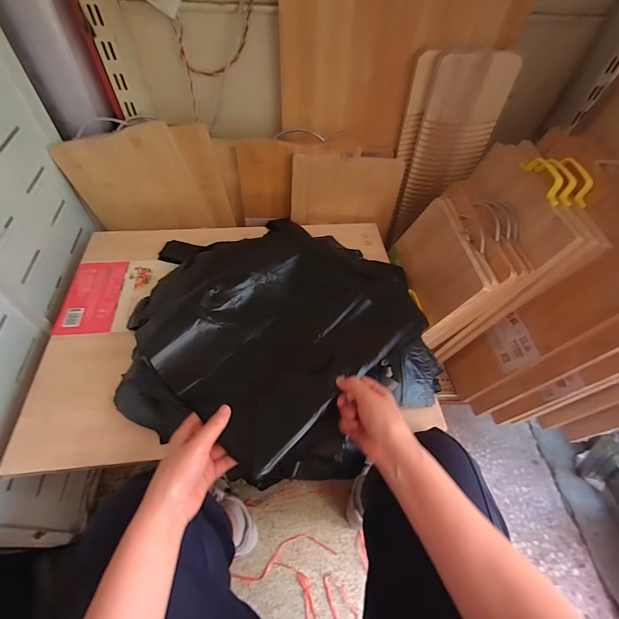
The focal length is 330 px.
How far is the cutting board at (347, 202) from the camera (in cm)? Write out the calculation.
Opposite edges: (290, 196), (398, 196)
Real size ≈ 25.1 cm
Size in pixels = 398 - 290 = 108 px
Distance from the camera = focal length · real size / size in pixels = 330 · 25.1 / 108 = 76.7 cm
